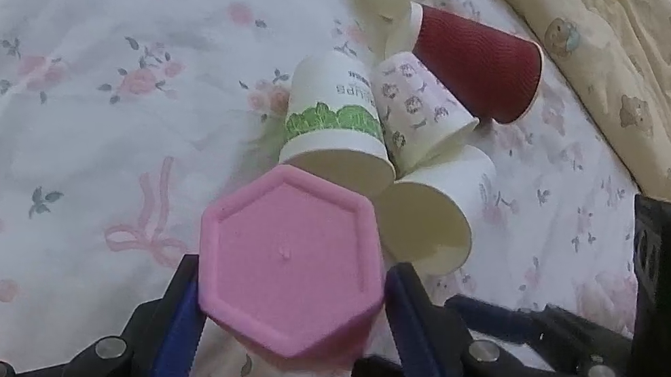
Prompt: Set the gripper width for the pink hexagonal cup located at column 292, row 268: how wide is it (millimetres)? Just the number.
Response: 47

Prompt: How much is the distance from the red cup located at column 492, row 70 to the pink hexagonal cup located at column 292, row 268 (millimetres)? Just the number.
Response: 289

Prompt: In terms of distance to the camera, which is greater: the red cup located at column 492, row 70 or the pink hexagonal cup located at column 292, row 268?
Response: red cup

Prompt: please estimate depth for the white cup located at column 333, row 128
(Unit: millimetres) Just the number.
Response: 228

